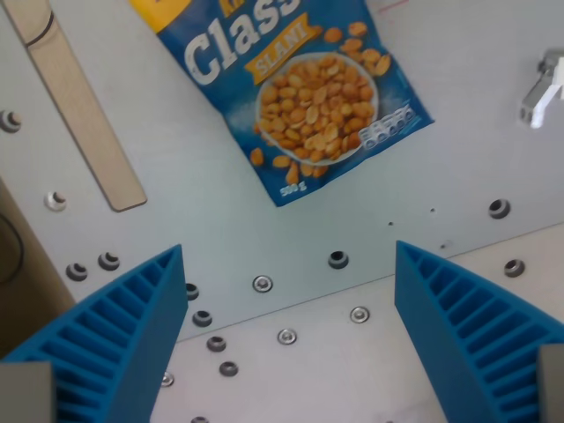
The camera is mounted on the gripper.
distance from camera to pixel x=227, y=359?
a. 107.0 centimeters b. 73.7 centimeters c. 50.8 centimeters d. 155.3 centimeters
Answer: c
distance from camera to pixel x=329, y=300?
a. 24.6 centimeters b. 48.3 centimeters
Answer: b
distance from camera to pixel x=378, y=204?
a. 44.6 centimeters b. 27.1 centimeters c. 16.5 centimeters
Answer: a
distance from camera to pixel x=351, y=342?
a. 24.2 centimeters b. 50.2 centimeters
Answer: b
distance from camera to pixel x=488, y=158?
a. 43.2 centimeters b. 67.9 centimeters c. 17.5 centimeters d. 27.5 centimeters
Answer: a
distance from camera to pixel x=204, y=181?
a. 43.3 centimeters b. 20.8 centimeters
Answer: a
